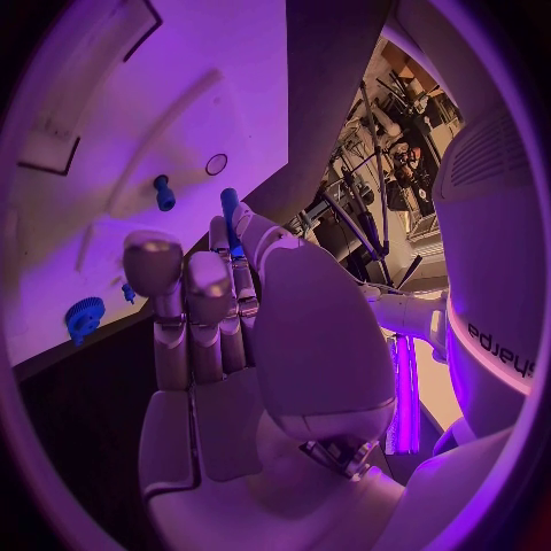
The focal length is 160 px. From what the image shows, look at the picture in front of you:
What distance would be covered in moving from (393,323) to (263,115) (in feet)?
1.569

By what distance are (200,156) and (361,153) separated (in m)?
3.327

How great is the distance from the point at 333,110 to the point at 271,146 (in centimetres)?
10.4

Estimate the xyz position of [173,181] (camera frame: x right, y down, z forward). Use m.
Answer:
(-0.080, -0.061, 0.103)

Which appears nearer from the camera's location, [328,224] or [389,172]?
[328,224]

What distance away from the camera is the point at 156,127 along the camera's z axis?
0.061 metres

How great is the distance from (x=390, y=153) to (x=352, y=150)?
72.8cm

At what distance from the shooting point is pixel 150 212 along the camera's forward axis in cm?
10.9

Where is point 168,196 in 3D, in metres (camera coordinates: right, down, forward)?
(-0.073, -0.045, 0.090)

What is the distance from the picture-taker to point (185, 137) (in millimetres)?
79

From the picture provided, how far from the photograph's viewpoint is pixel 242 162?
14.9cm

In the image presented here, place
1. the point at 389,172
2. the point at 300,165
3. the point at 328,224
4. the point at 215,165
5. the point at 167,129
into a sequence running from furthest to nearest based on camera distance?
the point at 389,172 > the point at 328,224 > the point at 300,165 > the point at 215,165 > the point at 167,129

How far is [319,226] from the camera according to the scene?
4.754 feet

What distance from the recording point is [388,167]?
1919mm

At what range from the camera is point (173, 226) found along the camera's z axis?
15.3 cm

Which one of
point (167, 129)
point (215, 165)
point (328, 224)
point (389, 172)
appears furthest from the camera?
point (389, 172)

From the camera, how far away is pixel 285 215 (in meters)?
0.495

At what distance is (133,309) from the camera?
0.242 m

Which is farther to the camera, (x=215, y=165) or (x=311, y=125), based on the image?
(x=311, y=125)

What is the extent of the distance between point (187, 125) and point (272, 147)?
11.3 cm

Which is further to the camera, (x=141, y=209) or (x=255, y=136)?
(x=255, y=136)

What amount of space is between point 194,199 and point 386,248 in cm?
72.6

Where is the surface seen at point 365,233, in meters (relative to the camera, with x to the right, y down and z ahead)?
(0.451, -0.158, 0.644)
